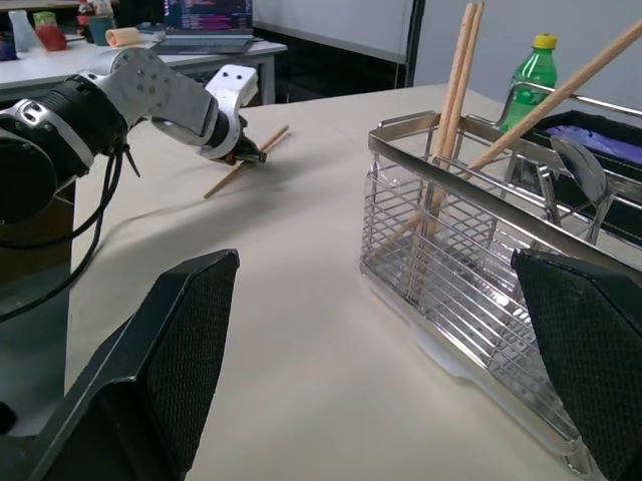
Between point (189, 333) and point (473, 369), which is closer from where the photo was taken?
point (189, 333)

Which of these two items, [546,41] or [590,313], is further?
[546,41]

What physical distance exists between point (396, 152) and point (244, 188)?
0.935ft

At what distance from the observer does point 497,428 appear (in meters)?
0.253

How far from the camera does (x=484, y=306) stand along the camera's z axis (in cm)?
25.1

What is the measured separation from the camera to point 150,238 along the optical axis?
41.5cm

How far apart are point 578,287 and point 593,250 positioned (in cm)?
10.9

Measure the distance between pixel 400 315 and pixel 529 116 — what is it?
177mm

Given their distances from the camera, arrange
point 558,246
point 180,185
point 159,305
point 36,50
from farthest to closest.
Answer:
1. point 36,50
2. point 180,185
3. point 558,246
4. point 159,305

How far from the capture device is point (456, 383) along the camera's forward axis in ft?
0.916

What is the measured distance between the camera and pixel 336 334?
1.045 ft

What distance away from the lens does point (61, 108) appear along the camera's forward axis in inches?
11.53

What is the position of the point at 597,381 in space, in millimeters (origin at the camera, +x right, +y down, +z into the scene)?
(49, 25, 69)

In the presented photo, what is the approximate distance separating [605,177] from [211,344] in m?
0.218

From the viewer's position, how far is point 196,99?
39.0 cm

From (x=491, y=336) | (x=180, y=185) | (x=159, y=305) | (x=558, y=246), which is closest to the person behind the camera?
(x=159, y=305)

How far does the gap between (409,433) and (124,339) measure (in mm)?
234

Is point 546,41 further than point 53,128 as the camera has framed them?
Yes

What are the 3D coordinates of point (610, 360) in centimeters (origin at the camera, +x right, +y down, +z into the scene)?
(4.9, 2.0, 6.6)

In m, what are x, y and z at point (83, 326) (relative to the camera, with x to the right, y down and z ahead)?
(-0.189, 0.069, 0.319)

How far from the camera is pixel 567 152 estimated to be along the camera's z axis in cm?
19.9

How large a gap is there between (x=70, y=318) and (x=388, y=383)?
262mm

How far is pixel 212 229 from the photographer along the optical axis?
42.9 centimetres
